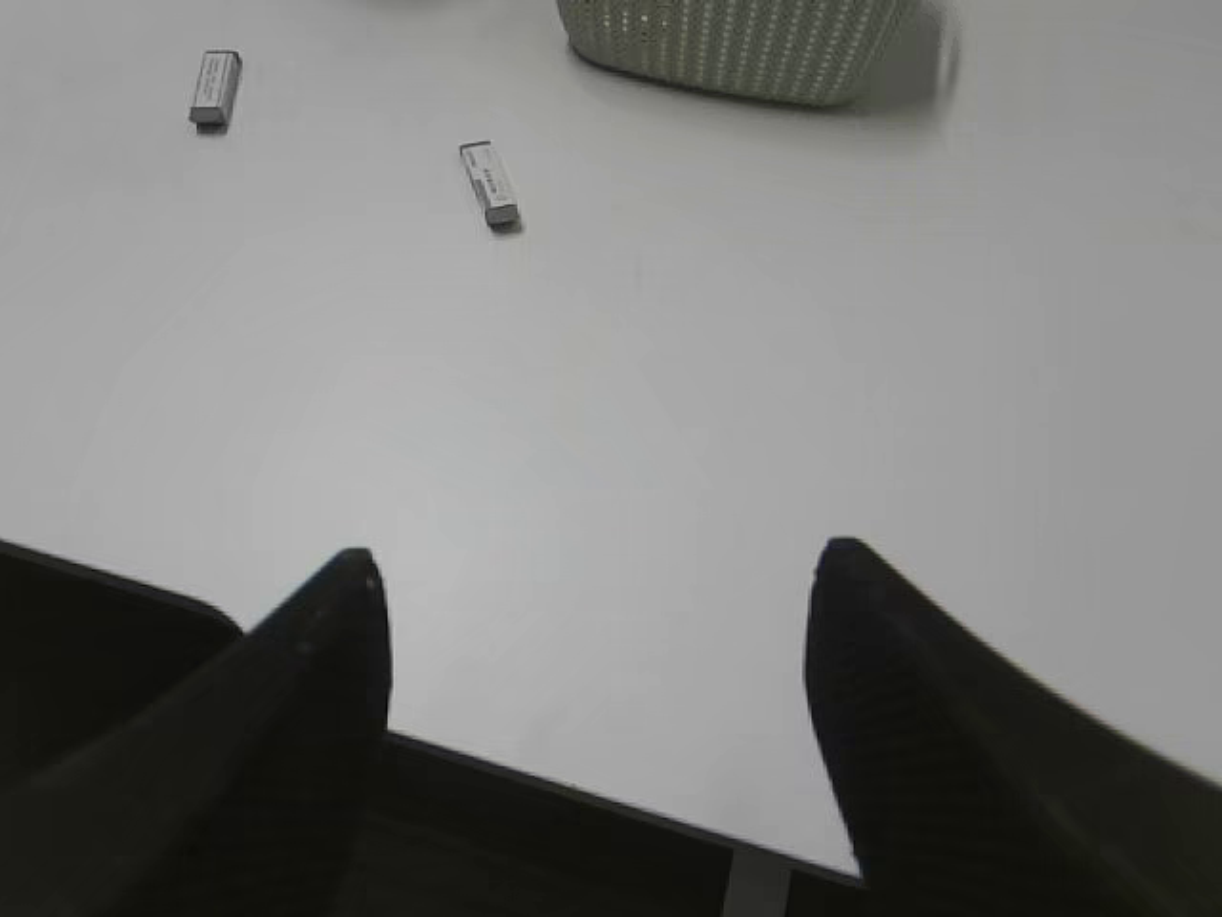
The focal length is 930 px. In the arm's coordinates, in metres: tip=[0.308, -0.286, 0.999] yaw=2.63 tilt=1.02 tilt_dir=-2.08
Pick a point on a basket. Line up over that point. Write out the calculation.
Basket: pixel (808, 52)
Spot straight below the gripper: (599, 895)
Error right in the image ≈ 0.110 m
Error up in the image ≈ 0.380 m
Image right, in the arm's axes = (cos(yaw), sin(yaw)) = (cos(2.63), sin(2.63)) = (-0.872, 0.490)
Image up, in the arm's axes = (-sin(yaw), cos(yaw)) = (-0.490, -0.872)
Move = error right · image right + error up · image up = 0.110 · (-0.872, 0.490) + 0.380 · (-0.490, -0.872) = (-0.282, -0.277) m
Target = tip + move = (0.308, -0.286) + (-0.282, -0.277) = (0.026, -0.563) m
Length of the move = √((-0.282)² + (-0.277)²) = 0.395 m
Already lined up (within 0.02 m)? 0.395 ≥ 0.02, so no
